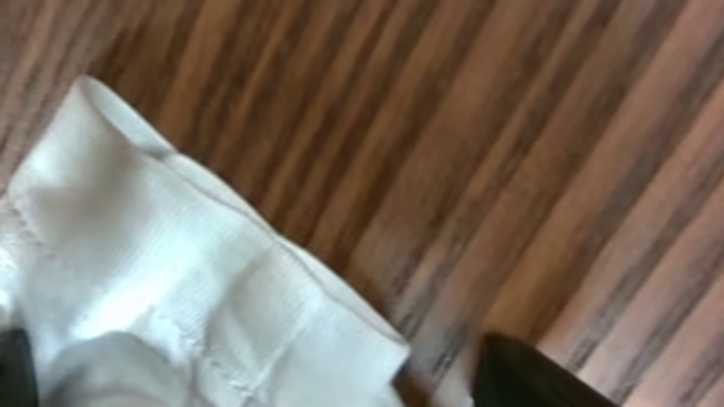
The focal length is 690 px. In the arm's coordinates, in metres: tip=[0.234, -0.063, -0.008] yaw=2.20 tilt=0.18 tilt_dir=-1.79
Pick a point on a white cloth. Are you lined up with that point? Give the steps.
White cloth: pixel (216, 356)
Spot straight below the gripper: (271, 366)
Offset right in the picture ≈ -0.007 m
Offset up in the picture ≈ 0.006 m
Picture right, in the arm's axes = (cos(yaw), sin(yaw)) = (cos(2.20), sin(2.20)) = (-0.589, 0.808)
Picture up, in the arm's axes = (-sin(yaw), cos(yaw)) = (-0.808, -0.589)
Move = offset right × picture right + offset up × picture up = -0.007 × (-0.589, 0.808) + 0.006 × (-0.808, -0.589) = (-0.001, -0.009) m
Target = tip + move = (0.234, -0.063) + (-0.001, -0.009) = (0.233, -0.072) m
Distance to move = √((-0.001)² + (-0.009)²) = 0.009 m
Lined up (within 0.02 m)? 0.009 < 0.02, so yes
